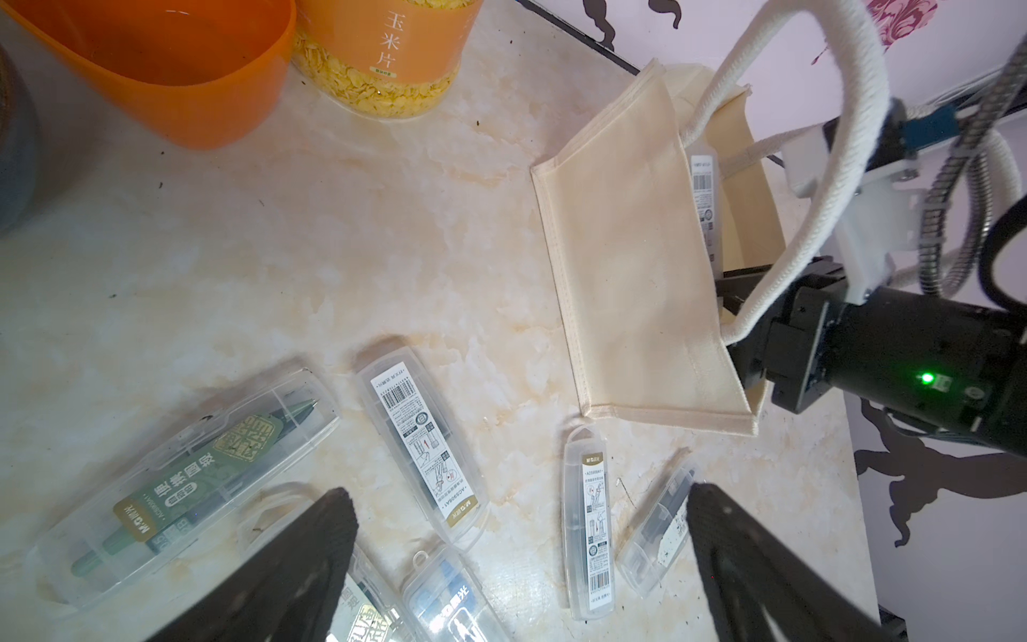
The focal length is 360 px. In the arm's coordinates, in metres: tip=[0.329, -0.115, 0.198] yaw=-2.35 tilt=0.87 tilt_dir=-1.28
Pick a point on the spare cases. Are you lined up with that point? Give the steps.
Spare cases: pixel (423, 445)
Where the gripper would land, going straight down: (390, 451)
Error right in the image: about 0.020 m
Error up in the image: about 0.003 m
Image right, in the arm's axes = (cos(yaw), sin(yaw)) = (cos(-2.35), sin(-2.35)) = (-0.703, -0.711)
Image up, in the arm's axes = (-sin(yaw), cos(yaw)) = (0.711, -0.703)
Move = error right * image right + error up * image up = 0.020 * (-0.703, -0.711) + 0.003 * (0.711, -0.703) = (-0.012, -0.016) m
Goal = tip + move = (0.329, -0.115) + (-0.012, -0.016) = (0.317, -0.131) m
Length of the move = sqrt((-0.012)^2 + (-0.016)^2) = 0.02000 m
Lined up (within 0.02 m)? 0.02000 >= 0.02, so no
